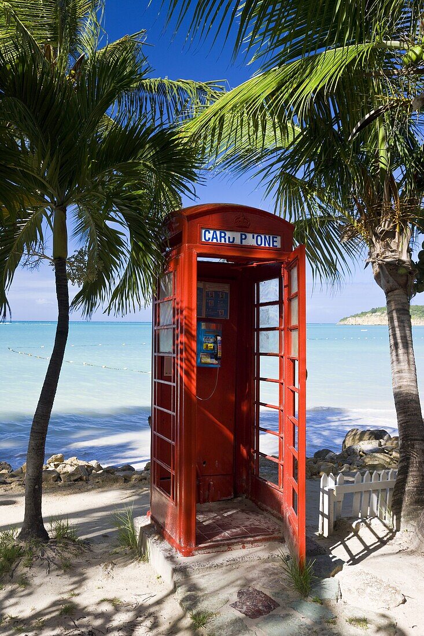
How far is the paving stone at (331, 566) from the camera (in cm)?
405.5
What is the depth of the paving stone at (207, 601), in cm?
352.0
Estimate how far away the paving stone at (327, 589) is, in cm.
366.0
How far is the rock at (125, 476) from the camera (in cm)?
792.8
